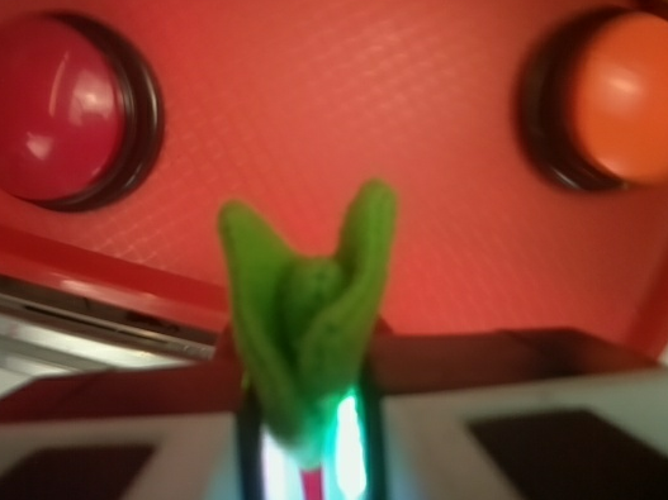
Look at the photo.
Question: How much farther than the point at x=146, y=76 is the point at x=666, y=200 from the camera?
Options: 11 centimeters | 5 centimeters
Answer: 5 centimeters

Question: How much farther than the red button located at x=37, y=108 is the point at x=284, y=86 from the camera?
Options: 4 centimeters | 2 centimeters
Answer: 4 centimeters

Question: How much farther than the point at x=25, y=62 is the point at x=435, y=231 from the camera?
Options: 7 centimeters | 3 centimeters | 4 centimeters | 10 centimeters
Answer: 7 centimeters

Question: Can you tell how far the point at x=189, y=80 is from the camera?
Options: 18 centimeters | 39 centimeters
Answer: 18 centimeters

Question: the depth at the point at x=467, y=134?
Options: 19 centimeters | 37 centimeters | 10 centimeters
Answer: 19 centimeters

